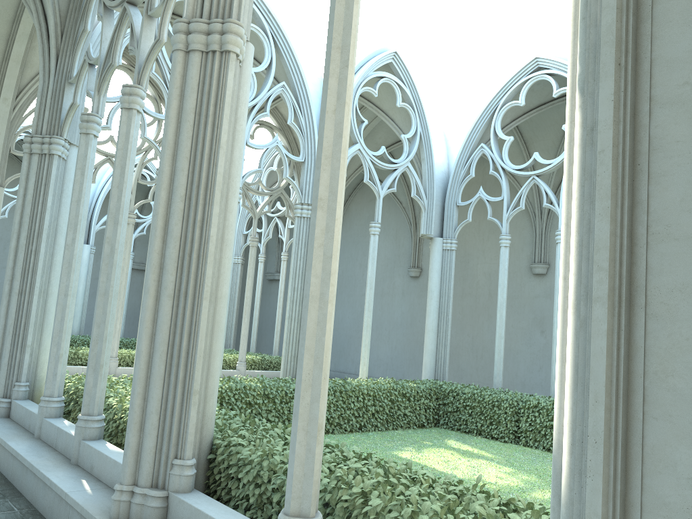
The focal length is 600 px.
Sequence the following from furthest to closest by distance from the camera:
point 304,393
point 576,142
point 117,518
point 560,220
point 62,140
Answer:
1. point 560,220
2. point 62,140
3. point 117,518
4. point 304,393
5. point 576,142

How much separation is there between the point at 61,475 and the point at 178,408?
1.76m

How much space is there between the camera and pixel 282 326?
25190 millimetres

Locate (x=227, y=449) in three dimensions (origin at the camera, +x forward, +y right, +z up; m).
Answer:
(4.46, -0.88, -1.42)

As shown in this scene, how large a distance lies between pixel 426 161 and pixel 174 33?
924 centimetres

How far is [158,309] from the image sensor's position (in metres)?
4.38

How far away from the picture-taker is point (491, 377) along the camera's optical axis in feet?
56.3

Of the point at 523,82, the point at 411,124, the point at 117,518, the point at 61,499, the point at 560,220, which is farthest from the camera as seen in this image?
the point at 411,124

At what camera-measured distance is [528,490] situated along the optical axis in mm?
7213

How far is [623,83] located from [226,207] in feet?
11.1

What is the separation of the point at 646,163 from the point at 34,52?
41.7ft

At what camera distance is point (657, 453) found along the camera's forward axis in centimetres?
168

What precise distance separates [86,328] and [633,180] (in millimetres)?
26229

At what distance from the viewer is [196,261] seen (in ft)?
14.4

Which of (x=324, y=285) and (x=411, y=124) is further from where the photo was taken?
(x=411, y=124)

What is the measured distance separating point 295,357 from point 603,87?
9317 millimetres

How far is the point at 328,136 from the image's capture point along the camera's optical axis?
339cm

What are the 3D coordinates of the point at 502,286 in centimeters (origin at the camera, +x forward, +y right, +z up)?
(1235, 323, -56)

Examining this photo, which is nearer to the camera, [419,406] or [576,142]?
[576,142]

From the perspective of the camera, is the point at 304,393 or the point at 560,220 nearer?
the point at 304,393

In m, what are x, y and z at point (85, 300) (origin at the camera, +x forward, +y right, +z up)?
(21.02, -9.14, -1.43)

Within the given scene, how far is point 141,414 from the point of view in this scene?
4.29m

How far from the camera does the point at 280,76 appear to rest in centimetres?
1151
